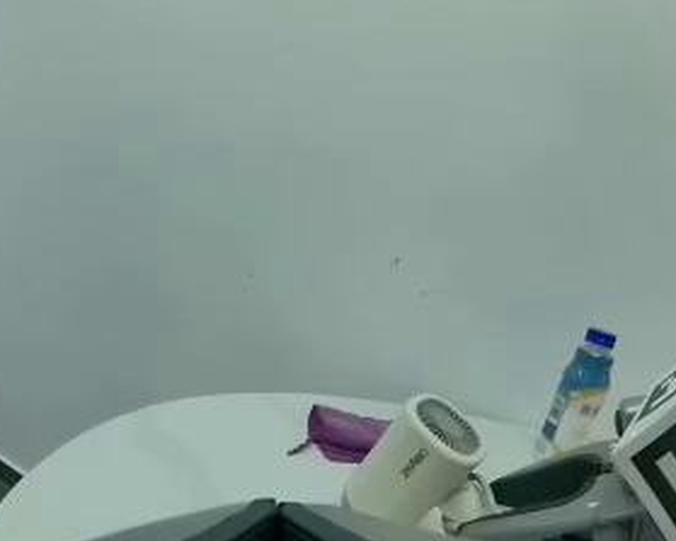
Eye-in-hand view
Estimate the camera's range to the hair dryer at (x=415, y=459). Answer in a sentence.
The hair dryer at (x=415, y=459) sits 0.239 meters from the camera.
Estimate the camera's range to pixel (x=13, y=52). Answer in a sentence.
Pixel (x=13, y=52) sits 0.743 meters from the camera.
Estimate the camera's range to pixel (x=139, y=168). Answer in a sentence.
Pixel (x=139, y=168) sits 0.682 meters from the camera.
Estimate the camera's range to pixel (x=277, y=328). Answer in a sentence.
Pixel (x=277, y=328) sits 0.648 meters from the camera.
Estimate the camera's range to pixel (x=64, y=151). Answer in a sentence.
Pixel (x=64, y=151) sits 0.716 meters from the camera.
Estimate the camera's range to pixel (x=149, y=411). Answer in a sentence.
Pixel (x=149, y=411) sits 0.380 meters from the camera.
